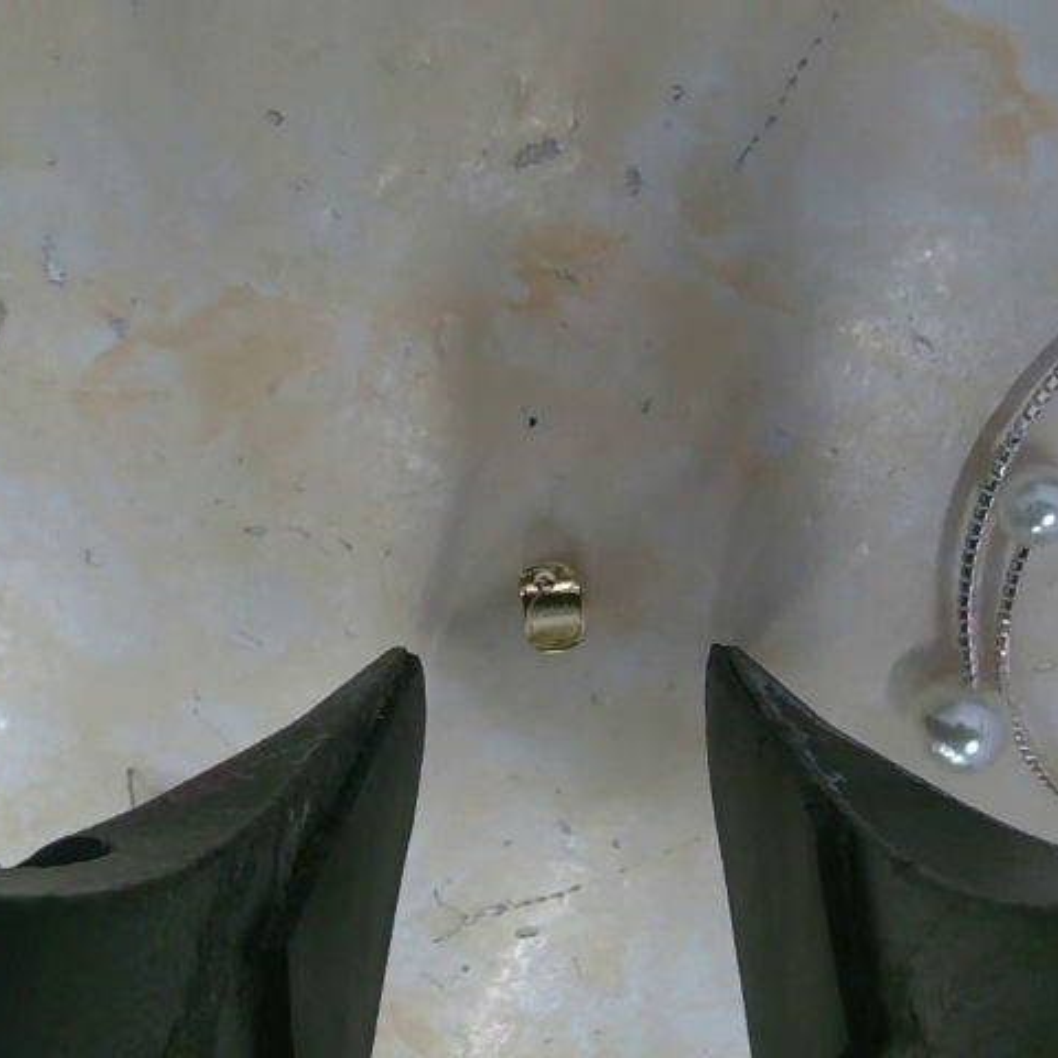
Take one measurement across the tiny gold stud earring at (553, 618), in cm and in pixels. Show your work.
True size ~ 1.5 cm
Edges: (545, 562), (558, 652)
Apparent size = sqrt((558 - 545)**2 + (652 - 562)**2) = 91 px
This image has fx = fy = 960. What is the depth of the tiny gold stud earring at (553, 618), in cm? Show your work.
Distance = focal length * true size / apparent size = 960 * 1.5 / 91 = 15.8 cm
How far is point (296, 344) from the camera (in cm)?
13.7
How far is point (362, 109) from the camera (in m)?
0.124
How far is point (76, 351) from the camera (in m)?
0.140
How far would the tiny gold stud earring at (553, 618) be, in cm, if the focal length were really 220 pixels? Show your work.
Distance = focal length * true size / apparent size = 220 * 1.5 / 91 = 3.6 cm
